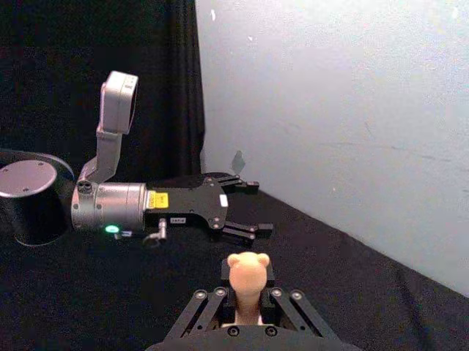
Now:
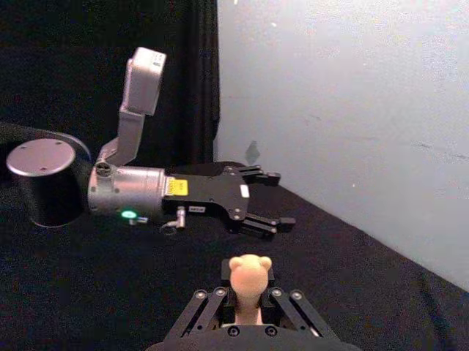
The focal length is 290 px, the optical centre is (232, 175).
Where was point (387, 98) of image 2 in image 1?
[358, 105]
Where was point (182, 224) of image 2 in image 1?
[163, 236]
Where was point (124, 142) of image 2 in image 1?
[104, 160]
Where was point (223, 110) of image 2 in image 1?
[208, 121]
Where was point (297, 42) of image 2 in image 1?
[274, 55]
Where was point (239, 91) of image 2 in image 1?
[222, 102]
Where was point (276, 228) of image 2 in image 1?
[255, 234]
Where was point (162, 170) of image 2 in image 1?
[142, 185]
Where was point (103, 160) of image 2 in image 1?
[84, 178]
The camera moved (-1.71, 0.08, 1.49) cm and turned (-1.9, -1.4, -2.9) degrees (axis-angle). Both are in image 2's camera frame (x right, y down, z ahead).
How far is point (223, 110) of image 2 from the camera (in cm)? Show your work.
Same point in image 1: (208, 121)
Lens distortion: small
Corrected for the turn = (208, 121) rotated by (1.9, 1.4, 2.9) degrees = (218, 110)
Parallax in x = 218 − 223 = -5 px, too small to triangulate
Depth ≈ 93.1 cm
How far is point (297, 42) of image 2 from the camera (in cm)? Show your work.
Same point in image 1: (274, 55)
Lens distortion: small
Corrected for the turn = (274, 55) rotated by (1.9, 1.4, 2.9) degrees = (288, 46)
Parallax in x = 288 − 297 = -9 px, too small to triangulate
Depth ≈ 61.1 cm
